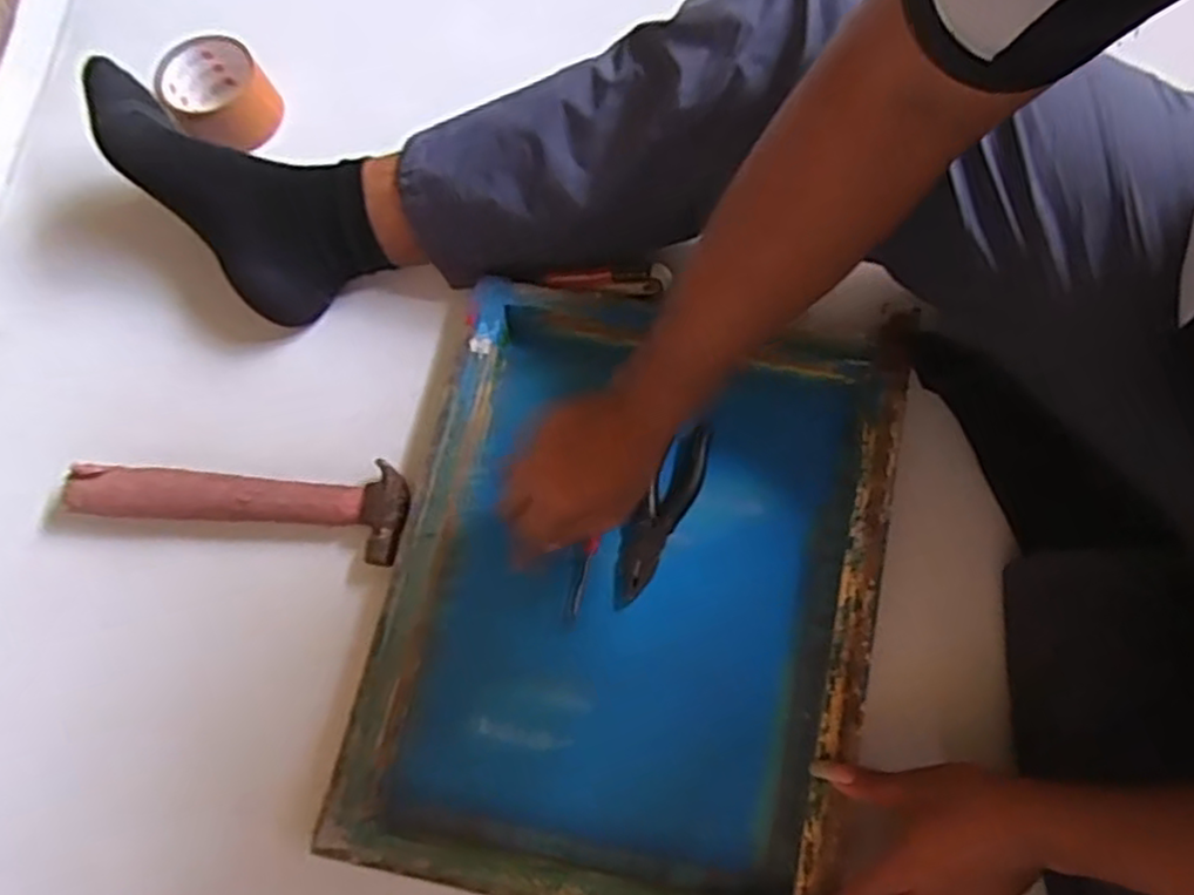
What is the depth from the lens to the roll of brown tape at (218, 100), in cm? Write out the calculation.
Edges: (181, 41), (256, 150)
Actual size across the view ≈ 11.7 cm
Size in the image = √((256 - 181)² + (150 - 41)²) = 132 px
Focal length ≈ 780 px
Depth = focal length · actual size / size in the image = 780 · 11.7 / 132 = 69.1 cm
